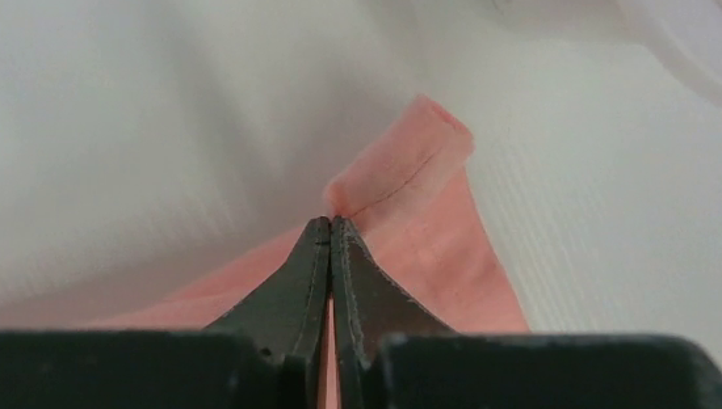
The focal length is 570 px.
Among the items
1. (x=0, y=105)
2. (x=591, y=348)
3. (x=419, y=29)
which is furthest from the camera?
(x=419, y=29)

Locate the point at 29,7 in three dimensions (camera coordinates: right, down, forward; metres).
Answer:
(-0.104, -0.062, 0.168)

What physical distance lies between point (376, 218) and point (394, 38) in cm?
6.5

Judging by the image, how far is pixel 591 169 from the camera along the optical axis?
0.687ft

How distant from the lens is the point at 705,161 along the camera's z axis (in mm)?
219

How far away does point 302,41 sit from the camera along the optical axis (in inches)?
7.32

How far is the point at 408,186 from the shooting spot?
175mm

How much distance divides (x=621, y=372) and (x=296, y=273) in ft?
0.243

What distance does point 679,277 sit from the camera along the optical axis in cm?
21.8

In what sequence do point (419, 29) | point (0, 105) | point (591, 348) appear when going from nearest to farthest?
point (591, 348) → point (0, 105) → point (419, 29)

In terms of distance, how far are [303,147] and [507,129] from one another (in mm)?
73

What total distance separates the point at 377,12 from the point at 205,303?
112mm

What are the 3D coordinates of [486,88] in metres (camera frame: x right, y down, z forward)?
(0.044, -0.041, 0.200)

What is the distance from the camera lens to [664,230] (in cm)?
21.6

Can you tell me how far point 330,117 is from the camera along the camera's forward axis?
0.189 meters

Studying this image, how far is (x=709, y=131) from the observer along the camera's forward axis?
21.9cm

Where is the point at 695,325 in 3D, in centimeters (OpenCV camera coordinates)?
(12.5, 4.5, 22.0)

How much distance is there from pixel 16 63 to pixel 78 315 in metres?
0.081

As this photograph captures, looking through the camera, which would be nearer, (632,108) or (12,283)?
(12,283)

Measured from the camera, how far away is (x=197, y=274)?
0.597 ft

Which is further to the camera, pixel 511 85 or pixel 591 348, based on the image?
pixel 511 85

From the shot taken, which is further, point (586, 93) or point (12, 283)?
point (586, 93)

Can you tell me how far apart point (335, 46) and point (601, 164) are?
0.106 meters
